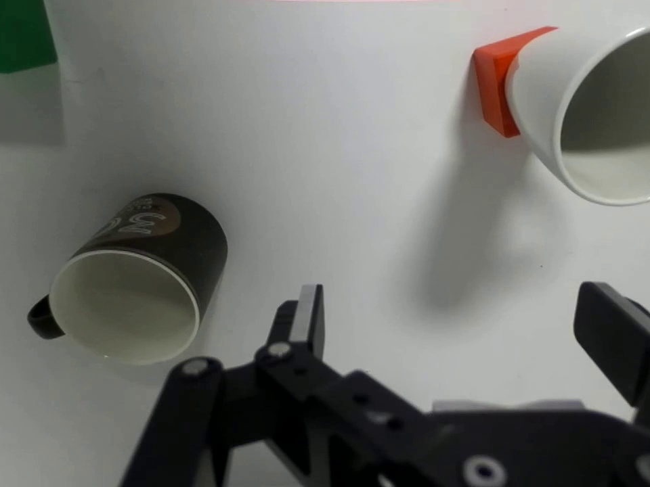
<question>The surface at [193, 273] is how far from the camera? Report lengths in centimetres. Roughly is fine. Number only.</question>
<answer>30</answer>
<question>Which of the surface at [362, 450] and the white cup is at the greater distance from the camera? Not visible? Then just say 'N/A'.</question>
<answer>white cup</answer>
